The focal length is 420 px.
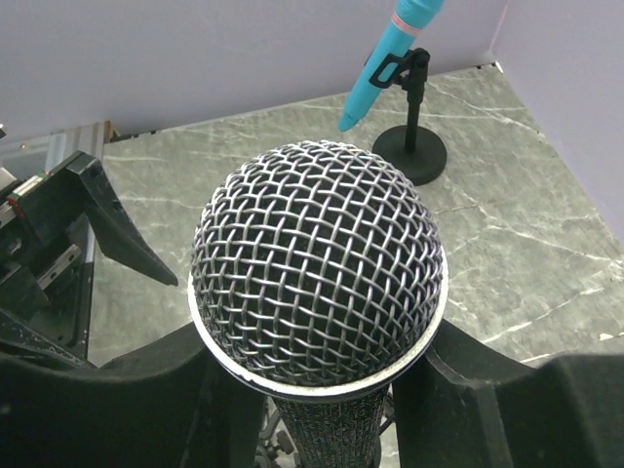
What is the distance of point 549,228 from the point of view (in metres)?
0.561

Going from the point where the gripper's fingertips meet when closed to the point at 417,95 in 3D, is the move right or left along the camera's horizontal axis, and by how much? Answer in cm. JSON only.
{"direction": "right", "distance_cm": 13.1}

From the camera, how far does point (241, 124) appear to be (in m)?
0.730

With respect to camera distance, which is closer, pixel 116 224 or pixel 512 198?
pixel 116 224

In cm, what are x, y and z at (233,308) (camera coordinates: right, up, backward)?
(-1.3, -1.2, -7.1)

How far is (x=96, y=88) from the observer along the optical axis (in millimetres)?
698

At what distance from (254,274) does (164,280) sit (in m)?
0.330

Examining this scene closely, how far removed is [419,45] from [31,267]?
675 mm

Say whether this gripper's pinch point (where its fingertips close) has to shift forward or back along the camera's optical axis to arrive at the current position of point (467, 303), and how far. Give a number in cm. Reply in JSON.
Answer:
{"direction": "forward", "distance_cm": 36.9}

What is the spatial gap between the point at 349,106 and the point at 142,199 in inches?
13.61

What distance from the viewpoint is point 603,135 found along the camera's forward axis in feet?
1.781

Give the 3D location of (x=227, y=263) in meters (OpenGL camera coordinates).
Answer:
(-0.014, -0.005, -0.073)

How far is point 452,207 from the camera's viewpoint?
1.957ft

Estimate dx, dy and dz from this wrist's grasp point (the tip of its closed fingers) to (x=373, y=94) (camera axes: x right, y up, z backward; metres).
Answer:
(0.071, 0.192, -0.370)

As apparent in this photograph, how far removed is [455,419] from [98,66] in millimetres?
771

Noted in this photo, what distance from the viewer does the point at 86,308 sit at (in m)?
0.573

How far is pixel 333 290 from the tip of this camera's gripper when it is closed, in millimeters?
83

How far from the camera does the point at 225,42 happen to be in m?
0.672

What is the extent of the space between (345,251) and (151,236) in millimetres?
604

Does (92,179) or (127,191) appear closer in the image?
(92,179)

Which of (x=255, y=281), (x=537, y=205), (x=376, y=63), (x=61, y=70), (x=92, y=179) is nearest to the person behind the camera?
(x=255, y=281)

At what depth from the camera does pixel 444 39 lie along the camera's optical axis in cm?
73.8

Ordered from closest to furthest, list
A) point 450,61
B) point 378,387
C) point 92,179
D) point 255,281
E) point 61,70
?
point 378,387, point 255,281, point 92,179, point 61,70, point 450,61

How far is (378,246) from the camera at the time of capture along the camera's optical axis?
70mm

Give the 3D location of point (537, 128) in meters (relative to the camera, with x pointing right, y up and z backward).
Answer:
(0.368, 0.173, -0.658)

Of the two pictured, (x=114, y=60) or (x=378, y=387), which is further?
(x=114, y=60)

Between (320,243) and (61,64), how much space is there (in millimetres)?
741
